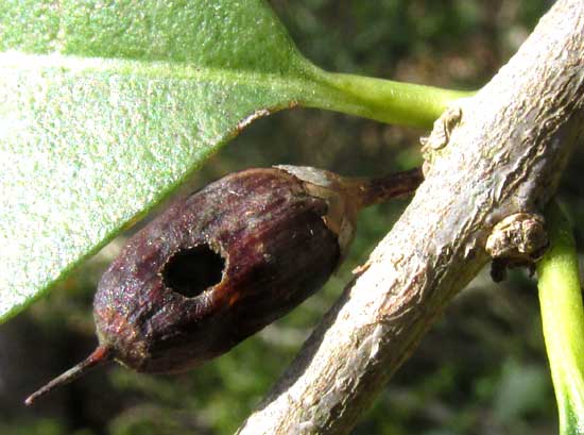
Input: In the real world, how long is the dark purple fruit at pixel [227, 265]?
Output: 22 millimeters
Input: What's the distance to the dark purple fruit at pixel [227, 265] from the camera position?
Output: 62 millimeters
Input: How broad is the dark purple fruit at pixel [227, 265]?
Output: 7 millimeters
